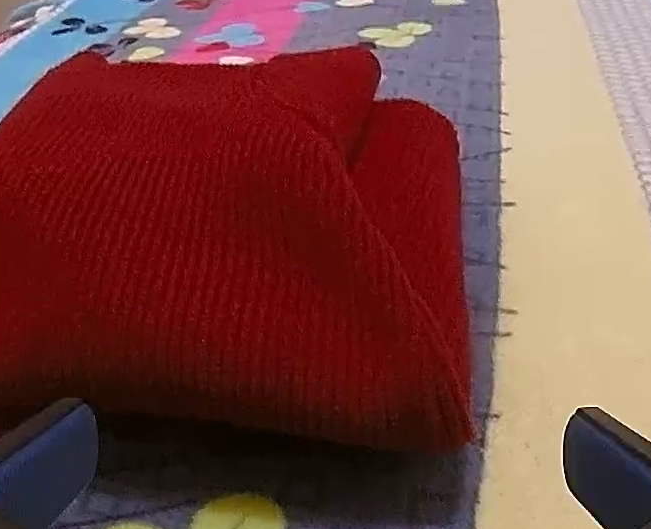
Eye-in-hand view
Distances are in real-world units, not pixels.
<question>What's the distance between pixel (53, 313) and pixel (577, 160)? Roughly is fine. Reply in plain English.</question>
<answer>About 353 millimetres, straight-line.</answer>
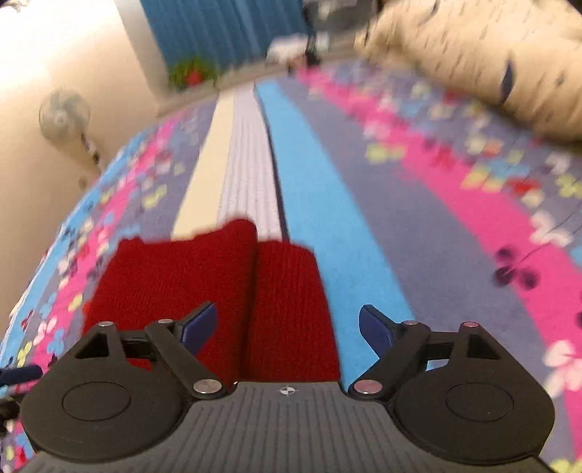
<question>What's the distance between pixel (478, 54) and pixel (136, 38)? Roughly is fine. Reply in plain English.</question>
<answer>About 2233 millimetres, straight-line.</answer>
